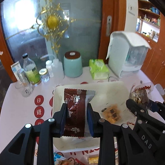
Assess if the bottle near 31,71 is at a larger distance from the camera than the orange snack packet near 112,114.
Yes
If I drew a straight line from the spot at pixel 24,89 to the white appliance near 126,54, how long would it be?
Around 60.5 centimetres
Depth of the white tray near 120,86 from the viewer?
Around 35.0 centimetres
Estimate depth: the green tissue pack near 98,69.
Around 42.8 centimetres
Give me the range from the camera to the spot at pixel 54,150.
Around 19.6 centimetres
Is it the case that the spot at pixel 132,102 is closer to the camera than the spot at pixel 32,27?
Yes
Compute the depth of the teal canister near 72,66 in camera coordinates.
Around 40.7 centimetres
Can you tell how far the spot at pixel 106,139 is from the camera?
Around 4.8 centimetres
